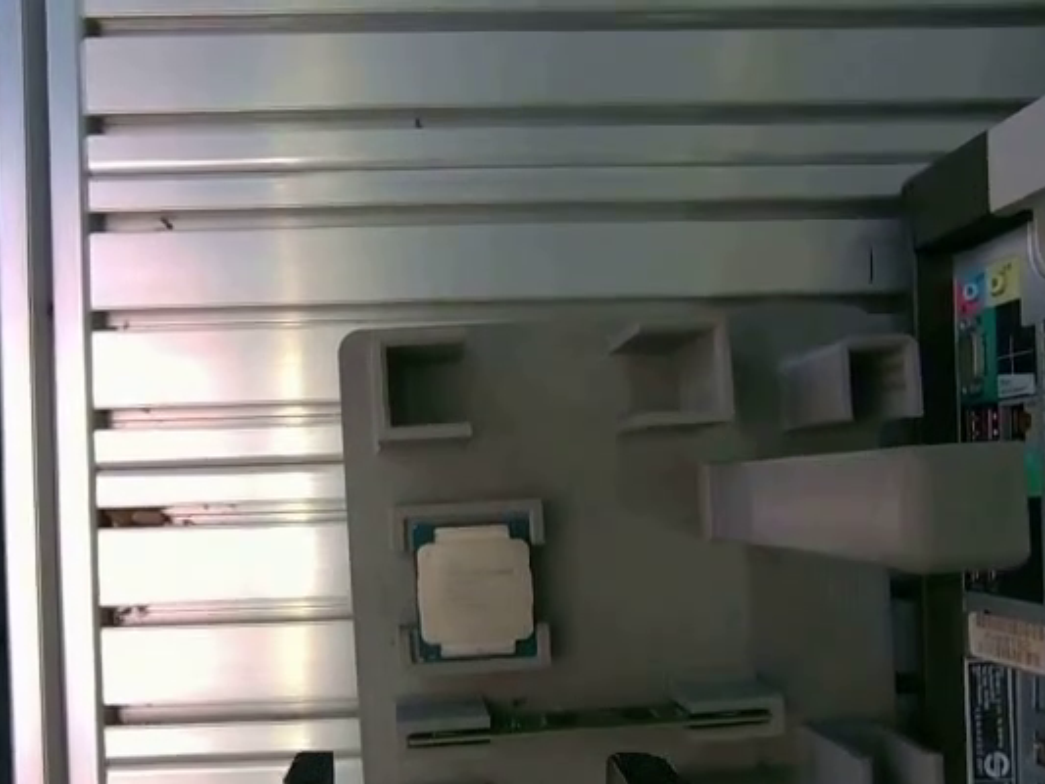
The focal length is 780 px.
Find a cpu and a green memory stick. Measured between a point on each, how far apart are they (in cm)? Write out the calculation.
Cpu: pixel (473, 592), depth ≈ 29.3 cm
Green memory stick: pixel (587, 722), depth ≈ 29.8 cm
Gap across the image ≈ 6.7 cm
Depth gap = 29.8 − 29.3 = 0.5 cm
Distance = √(gap across the image² + depth gap²) = √(6.7² + 0.5²) = 6.7 cm
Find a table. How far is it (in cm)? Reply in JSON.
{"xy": [212, 391], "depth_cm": 31.2}
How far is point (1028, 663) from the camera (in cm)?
27.2
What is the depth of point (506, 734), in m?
0.29
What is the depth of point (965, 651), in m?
0.30
